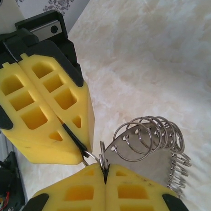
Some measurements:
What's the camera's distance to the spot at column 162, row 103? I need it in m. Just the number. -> 0.267
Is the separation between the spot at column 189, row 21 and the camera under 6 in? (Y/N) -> N
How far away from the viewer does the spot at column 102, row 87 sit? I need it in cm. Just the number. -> 38.1
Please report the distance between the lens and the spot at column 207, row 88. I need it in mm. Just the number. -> 231
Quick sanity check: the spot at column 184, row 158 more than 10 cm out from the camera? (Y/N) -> Y
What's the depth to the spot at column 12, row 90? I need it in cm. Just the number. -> 10.2
